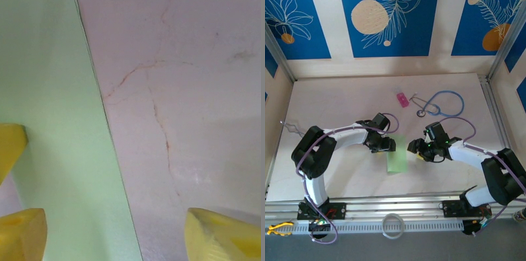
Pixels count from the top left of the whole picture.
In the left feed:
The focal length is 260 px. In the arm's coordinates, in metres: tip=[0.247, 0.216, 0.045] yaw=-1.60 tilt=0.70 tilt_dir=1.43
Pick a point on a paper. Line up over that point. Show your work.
Paper: pixel (54, 155)
Where the gripper would land: (164, 181)
Offset right in the image ~ -0.081 m
Offset up in the image ~ -0.015 m, ignoring height (the point only appears above the landing spot because of the viewpoint)
Image right, in the arm's axes = (cos(yaw), sin(yaw)) = (cos(-1.60), sin(-1.60)) = (-0.029, -1.000)
Image up, in the arm's axes = (-sin(yaw), cos(yaw)) = (1.000, -0.029)
Move = offset right * image right + offset up * image up = -0.081 * (-0.029, -1.000) + (-0.015) * (1.000, -0.029) = (-0.013, 0.081) m
New position = tip + move = (0.247, 0.216) + (-0.013, 0.081) = (0.234, 0.297) m
Distance to move = sqrt((-0.013)**2 + 0.081**2) = 0.082 m
Lined up to begin with (within 0.02 m)? 0.082 >= 0.02, so no
